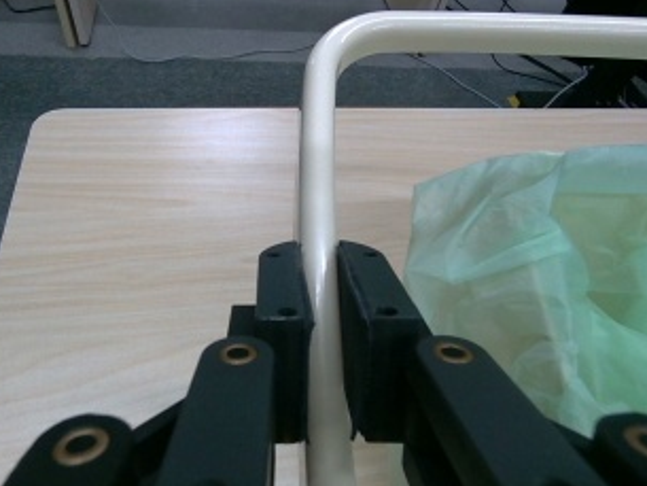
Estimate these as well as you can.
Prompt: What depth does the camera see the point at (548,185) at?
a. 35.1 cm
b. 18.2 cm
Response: b.

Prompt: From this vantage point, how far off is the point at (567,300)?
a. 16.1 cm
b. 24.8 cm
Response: a.

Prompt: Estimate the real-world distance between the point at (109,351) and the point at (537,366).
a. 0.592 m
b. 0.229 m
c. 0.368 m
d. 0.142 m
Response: b.

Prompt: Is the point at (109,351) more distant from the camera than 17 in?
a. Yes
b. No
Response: b.

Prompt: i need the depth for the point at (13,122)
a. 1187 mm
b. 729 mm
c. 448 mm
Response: a.

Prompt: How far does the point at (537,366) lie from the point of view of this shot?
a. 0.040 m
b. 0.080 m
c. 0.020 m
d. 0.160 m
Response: d.

